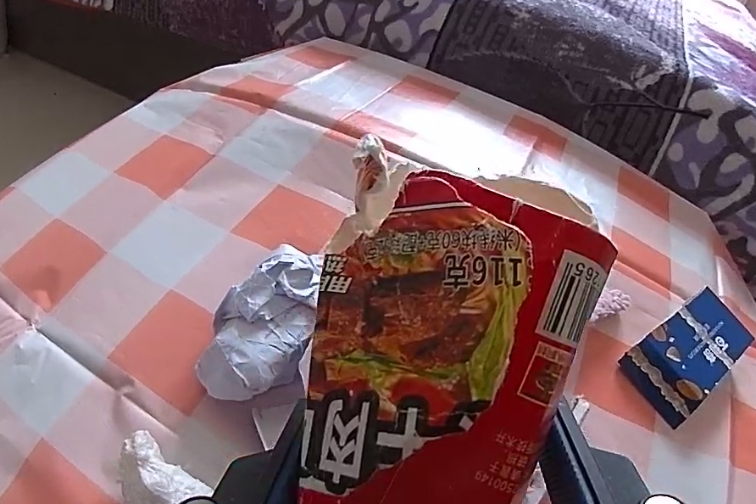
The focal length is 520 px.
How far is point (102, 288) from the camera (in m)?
0.25
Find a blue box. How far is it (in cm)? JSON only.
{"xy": [693, 350], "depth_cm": 29.9}
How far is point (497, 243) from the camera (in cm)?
8.8
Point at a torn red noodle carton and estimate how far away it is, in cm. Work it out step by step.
Location: (458, 293)
Edge pixels: (311, 354), (546, 434)
Apparent span = √((546 - 311)² + (434 - 354)²) = 248 px
Physical span ≈ 4.4 cm
Depth = focal length × physical span / apparent span = 520 × 4.4 / 248 = 9.2 cm
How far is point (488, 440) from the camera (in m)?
0.09
